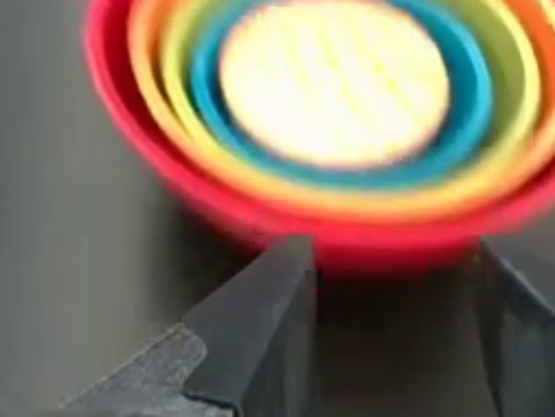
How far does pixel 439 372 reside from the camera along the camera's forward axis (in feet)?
1.147

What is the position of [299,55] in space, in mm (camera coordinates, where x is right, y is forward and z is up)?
(12, 365, 80)

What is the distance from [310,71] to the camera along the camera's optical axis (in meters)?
0.359

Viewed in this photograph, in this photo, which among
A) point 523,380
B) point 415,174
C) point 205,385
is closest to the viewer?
point 205,385

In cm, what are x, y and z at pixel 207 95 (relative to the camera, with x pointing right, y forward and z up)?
(-3.4, 34.8, 5.6)

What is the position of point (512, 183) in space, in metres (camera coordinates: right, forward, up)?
(0.106, 0.314, 0.011)

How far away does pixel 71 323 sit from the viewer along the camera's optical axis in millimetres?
354

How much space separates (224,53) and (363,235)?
0.135 m

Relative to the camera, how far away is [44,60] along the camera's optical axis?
1.526 ft

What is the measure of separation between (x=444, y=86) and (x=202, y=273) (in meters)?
0.158

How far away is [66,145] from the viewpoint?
42.2cm

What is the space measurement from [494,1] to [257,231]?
197 millimetres

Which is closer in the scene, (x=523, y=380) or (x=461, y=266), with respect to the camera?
(x=523, y=380)

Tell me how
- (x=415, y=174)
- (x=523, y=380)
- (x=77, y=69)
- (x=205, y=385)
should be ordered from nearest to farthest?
(x=205, y=385) → (x=523, y=380) → (x=415, y=174) → (x=77, y=69)

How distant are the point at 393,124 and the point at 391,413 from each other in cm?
13.6

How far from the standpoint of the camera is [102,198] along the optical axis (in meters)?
0.402

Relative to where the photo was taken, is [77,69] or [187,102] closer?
[187,102]

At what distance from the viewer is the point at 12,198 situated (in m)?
0.398

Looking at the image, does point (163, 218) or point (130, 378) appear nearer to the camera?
point (130, 378)

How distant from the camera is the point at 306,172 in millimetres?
326

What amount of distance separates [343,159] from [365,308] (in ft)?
0.282

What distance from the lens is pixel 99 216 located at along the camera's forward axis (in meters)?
0.394

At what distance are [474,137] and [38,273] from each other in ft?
0.750
